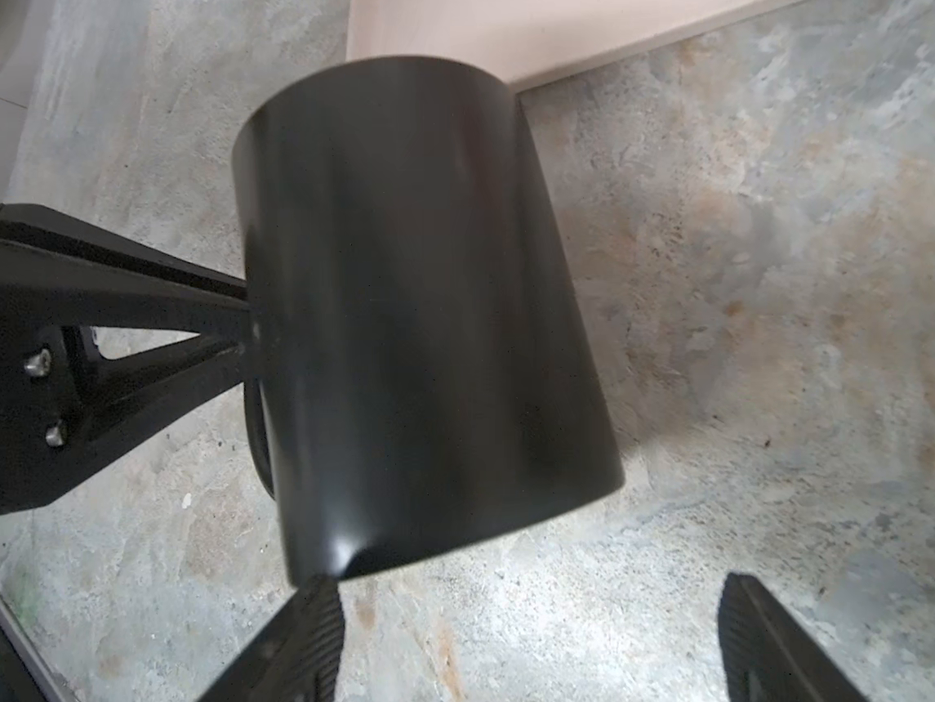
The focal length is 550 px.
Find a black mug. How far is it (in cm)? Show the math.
Position in the image: (420, 359)
Edge pixels: (333, 68), (462, 545)
Size in the image = sqrt((462 - 333)^2 + (545 - 68)^2) = 494 px
Real size: about 10.6 cm
Distance = focal length * real size / size in the image = 550 * 10.6 / 494 = 11.8 cm
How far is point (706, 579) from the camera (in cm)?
15.4
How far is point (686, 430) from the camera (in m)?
0.163
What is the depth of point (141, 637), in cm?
29.7
